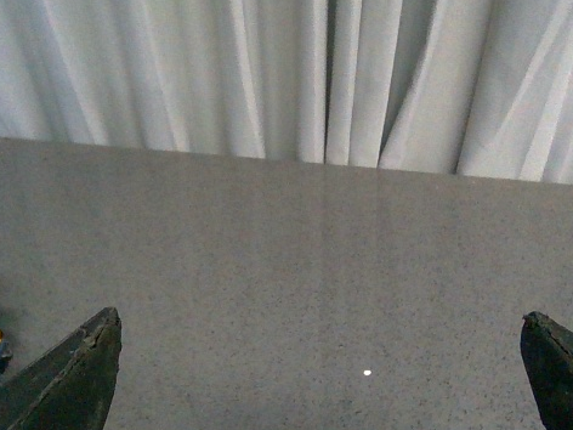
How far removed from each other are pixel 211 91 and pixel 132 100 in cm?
12.3

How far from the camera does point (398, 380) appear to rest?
1.204ft

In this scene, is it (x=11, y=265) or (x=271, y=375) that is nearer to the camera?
(x=271, y=375)

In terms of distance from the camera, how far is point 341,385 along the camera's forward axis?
36.5cm

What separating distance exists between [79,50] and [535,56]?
588 millimetres

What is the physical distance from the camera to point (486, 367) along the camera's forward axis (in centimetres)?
37.6

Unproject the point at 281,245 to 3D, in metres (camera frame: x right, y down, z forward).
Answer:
(-0.006, 0.033, 0.517)

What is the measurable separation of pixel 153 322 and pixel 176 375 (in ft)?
0.22

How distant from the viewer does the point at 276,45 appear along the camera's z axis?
0.63m

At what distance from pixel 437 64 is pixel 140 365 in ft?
1.49

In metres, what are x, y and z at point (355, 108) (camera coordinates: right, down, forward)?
(0.087, -0.135, 0.617)

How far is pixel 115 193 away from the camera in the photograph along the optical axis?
620 millimetres

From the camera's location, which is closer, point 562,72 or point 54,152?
point 562,72

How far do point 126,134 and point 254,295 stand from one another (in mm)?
415

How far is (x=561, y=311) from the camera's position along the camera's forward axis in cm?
42.5

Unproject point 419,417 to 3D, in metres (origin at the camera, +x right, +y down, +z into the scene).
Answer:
(0.094, 0.143, 0.341)

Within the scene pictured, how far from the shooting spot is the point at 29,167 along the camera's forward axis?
2.275ft

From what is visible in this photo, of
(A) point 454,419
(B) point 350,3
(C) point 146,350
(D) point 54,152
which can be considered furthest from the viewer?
(D) point 54,152

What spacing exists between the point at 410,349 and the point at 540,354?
0.32 metres

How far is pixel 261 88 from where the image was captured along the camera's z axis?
657mm

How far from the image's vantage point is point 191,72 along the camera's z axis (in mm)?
675

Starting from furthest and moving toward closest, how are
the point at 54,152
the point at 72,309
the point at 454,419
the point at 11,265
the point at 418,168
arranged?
the point at 54,152
the point at 418,168
the point at 11,265
the point at 72,309
the point at 454,419

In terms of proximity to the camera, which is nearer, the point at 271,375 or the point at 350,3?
the point at 271,375
